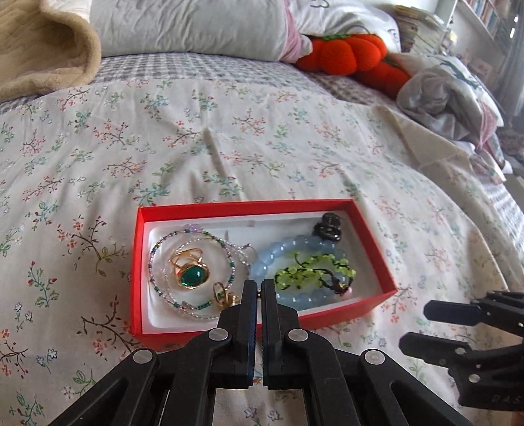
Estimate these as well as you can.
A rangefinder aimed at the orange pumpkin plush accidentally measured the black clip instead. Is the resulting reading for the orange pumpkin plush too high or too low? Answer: Too low.
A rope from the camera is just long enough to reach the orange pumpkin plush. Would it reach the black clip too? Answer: Yes.
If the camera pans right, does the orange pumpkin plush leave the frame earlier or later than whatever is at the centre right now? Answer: Later.
